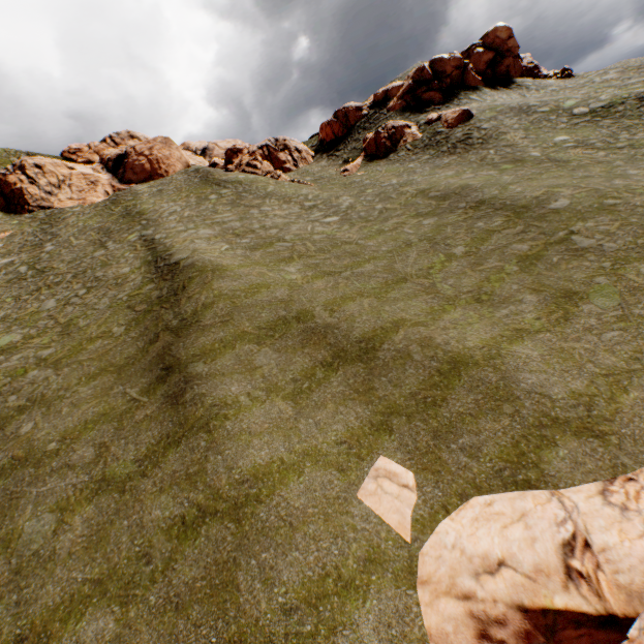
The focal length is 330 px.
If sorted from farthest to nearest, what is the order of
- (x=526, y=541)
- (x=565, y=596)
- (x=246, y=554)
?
1. (x=246, y=554)
2. (x=526, y=541)
3. (x=565, y=596)

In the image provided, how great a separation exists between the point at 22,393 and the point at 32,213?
32773 mm

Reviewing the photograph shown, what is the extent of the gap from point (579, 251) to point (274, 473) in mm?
16206

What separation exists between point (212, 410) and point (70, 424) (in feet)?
21.3

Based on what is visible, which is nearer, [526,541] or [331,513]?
[526,541]

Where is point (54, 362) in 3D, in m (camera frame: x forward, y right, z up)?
(16.73, -13.64, -2.06)

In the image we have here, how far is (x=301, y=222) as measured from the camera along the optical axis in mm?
26673

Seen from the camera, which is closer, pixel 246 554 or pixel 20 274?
pixel 246 554

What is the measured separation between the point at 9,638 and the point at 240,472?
6.35 meters

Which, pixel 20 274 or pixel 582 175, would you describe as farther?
pixel 20 274

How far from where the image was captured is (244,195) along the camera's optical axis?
32741mm

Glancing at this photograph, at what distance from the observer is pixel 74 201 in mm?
38970

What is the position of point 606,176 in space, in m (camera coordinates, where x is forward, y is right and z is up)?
(20.57, 17.52, 8.99)

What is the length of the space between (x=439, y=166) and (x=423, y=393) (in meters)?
27.2

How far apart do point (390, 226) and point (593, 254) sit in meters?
11.9

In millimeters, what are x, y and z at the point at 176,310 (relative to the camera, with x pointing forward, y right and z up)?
(17204, -7617, 589)

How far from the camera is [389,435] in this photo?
10.3 metres

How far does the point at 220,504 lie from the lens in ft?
29.4

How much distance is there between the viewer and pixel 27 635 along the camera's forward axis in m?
7.85

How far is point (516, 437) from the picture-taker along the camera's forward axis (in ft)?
30.2

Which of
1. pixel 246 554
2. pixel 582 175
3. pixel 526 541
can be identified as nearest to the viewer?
pixel 526 541

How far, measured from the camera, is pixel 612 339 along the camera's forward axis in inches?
440

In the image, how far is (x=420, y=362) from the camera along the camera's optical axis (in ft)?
39.6
